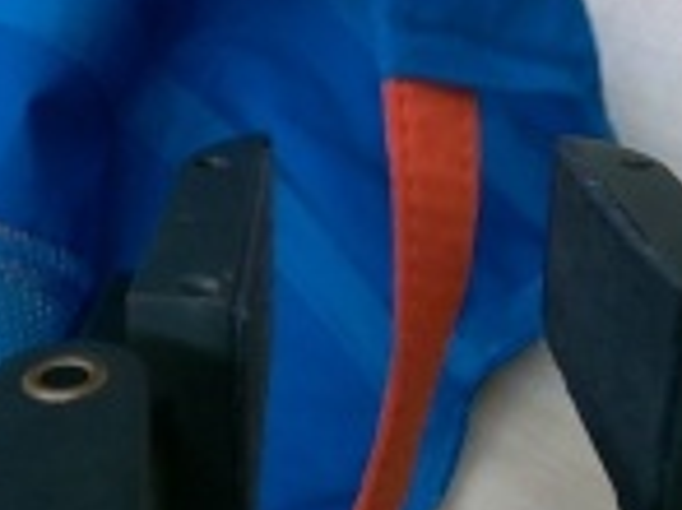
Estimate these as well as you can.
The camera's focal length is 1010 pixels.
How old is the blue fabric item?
Can't tell its age from a photo.

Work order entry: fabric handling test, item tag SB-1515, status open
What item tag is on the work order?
SB-1515

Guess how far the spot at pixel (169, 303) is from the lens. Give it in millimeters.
74 millimeters.

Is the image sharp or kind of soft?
It's fairly soft and blurry, with little fine detail.

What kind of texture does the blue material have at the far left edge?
Mesh-like, with small light dots

